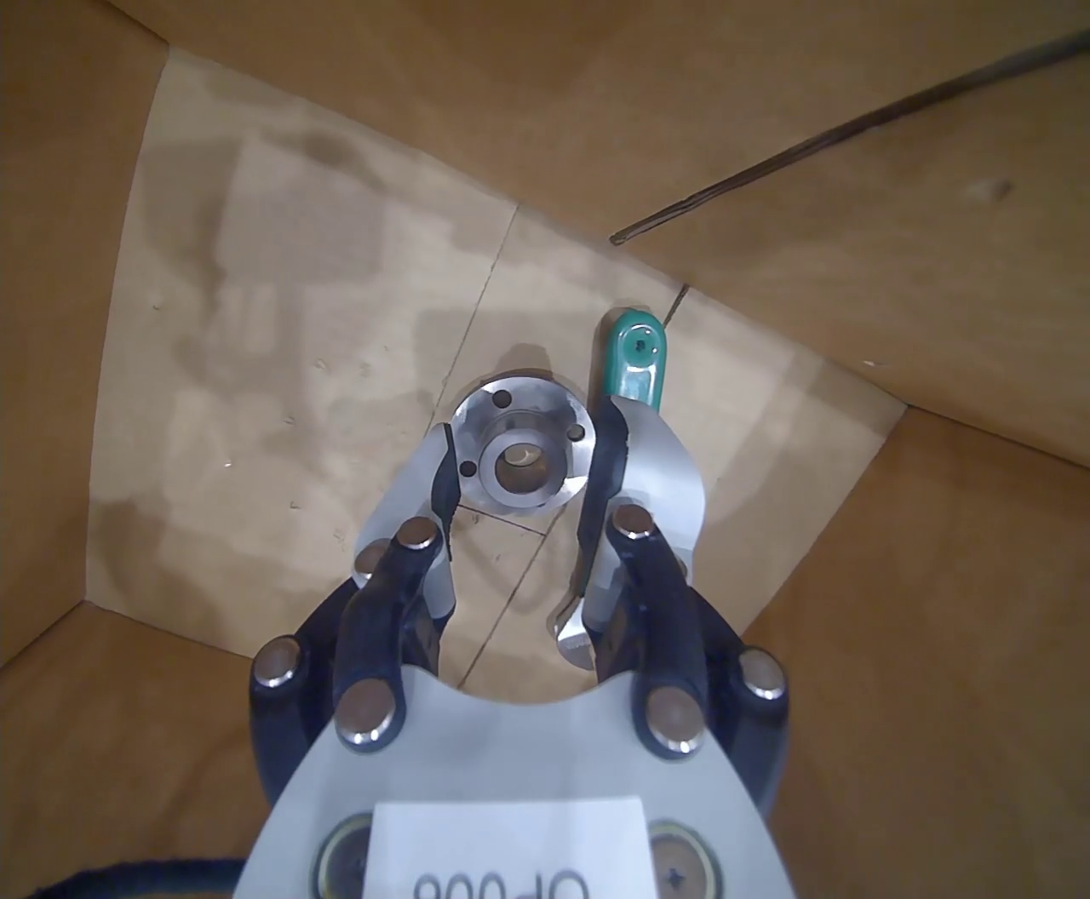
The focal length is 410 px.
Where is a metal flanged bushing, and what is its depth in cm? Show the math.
Location: (524, 435)
Edge pixels: (514, 375), (535, 513)
Span in the image = sqrt((535 - 514)**2 + (513 - 375)**2) = 140 px
Physical span ~ 5.0 cm
Distance = focal length * physical span / span in the image = 410 * 5.0 / 140 = 14.6 cm
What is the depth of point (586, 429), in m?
0.14
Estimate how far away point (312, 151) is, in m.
0.12
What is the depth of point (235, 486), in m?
0.16
